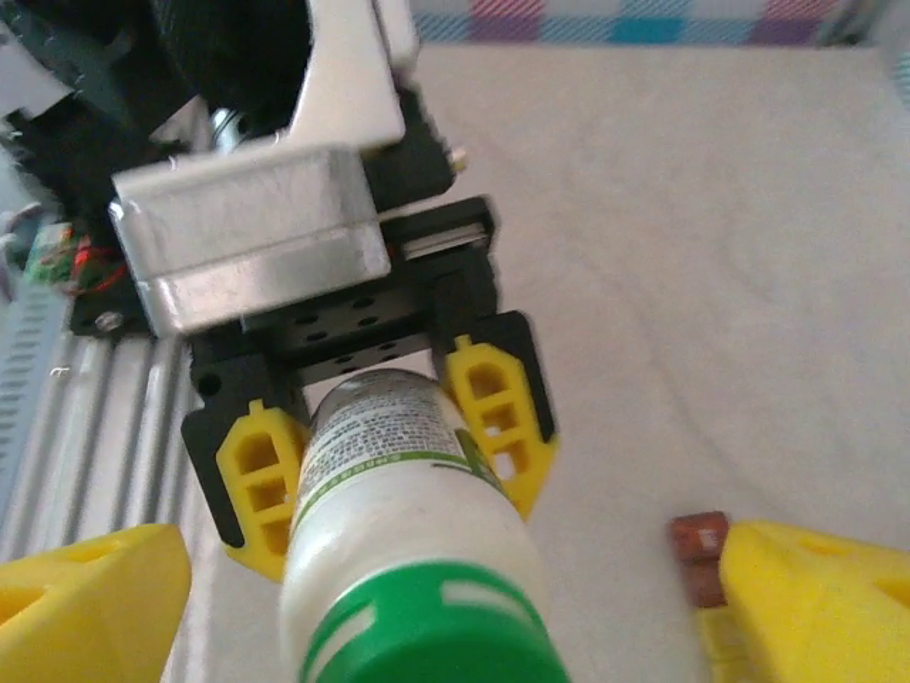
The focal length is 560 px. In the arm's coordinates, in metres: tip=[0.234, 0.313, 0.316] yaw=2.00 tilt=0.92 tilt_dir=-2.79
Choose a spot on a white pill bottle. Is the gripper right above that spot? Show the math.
White pill bottle: pixel (415, 572)
Spot straight below the gripper: (457, 554)
Offset right in the picture ≈ -0.007 m
Offset up in the picture ≈ -0.003 m
Picture right, in the arm's axes = (cos(yaw), sin(yaw)) = (cos(2.00), sin(2.00)) = (-0.416, 0.909)
Picture up, in the arm's axes = (-sin(yaw), cos(yaw)) = (-0.909, -0.416)
Move = offset right × picture right + offset up × picture up = -0.007 × (-0.416, 0.909) + (-0.003) × (-0.909, -0.416) = (0.006, -0.005) m
New position = tip + move = (0.234, 0.313) + (0.006, -0.005) = (0.240, 0.308) m
Length of the move = √(0.006² + (-0.005)²) = 0.008 m
Lined up (within 0.02 m)? 0.008 < 0.02, so yes
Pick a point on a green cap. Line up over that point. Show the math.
Green cap: pixel (441, 622)
Spot straight below the gripper: (457, 554)
Offset right in the picture ≈ -0.004 m
Offset up in the picture ≈ -0.010 m
Picture right, in the arm's axes = (cos(yaw), sin(yaw)) = (cos(2.00), sin(2.00)) = (-0.416, 0.909)
Picture up, in the arm's axes = (-sin(yaw), cos(yaw)) = (-0.909, -0.416)
Move = offset right × picture right + offset up × picture up = -0.004 × (-0.416, 0.909) + (-0.010) × (-0.909, -0.416) = (0.011, 0.001) m
New position = tip + move = (0.234, 0.313) + (0.011, 0.001) = (0.245, 0.314) m
Length of the move = √(0.011² + 0.001²) = 0.011 m
Lined up before moving (within 0.02 m)? 0.011 < 0.02, so yes
